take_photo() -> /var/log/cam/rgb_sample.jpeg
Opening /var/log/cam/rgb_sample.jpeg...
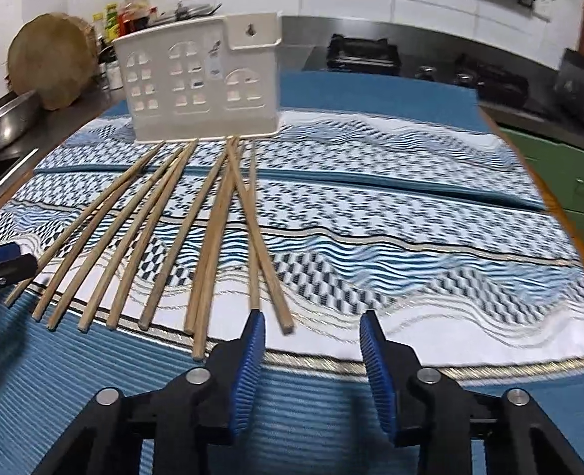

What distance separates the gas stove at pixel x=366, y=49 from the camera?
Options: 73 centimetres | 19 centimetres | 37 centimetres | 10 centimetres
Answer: 73 centimetres
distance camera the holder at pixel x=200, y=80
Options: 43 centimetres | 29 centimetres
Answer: 29 centimetres
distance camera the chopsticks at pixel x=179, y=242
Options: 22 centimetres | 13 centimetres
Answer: 22 centimetres
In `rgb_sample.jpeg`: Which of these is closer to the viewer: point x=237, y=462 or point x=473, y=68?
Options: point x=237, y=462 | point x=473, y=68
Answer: point x=237, y=462
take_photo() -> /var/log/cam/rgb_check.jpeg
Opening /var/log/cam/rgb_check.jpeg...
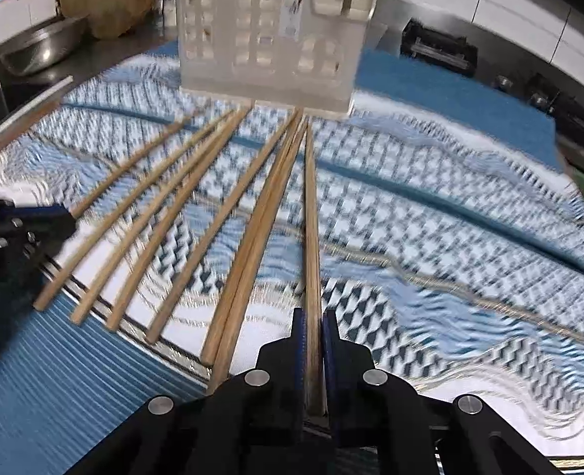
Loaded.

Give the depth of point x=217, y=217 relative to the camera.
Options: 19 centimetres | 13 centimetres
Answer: 19 centimetres
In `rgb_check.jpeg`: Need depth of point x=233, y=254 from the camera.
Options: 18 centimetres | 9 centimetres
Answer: 18 centimetres
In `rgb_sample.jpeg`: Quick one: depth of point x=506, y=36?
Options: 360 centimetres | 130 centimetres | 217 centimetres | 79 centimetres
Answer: 79 centimetres
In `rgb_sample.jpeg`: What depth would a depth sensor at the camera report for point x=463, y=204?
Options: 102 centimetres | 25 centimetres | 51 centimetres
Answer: 25 centimetres
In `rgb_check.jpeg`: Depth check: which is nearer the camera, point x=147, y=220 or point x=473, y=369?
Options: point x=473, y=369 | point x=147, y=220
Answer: point x=473, y=369
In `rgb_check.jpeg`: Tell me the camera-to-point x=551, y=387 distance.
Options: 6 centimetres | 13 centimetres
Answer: 13 centimetres
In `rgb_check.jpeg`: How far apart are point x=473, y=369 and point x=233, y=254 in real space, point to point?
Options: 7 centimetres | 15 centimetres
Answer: 15 centimetres
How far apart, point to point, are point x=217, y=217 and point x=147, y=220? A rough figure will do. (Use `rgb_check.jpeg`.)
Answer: 5 centimetres
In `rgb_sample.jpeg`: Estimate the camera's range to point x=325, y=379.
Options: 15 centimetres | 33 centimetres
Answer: 15 centimetres
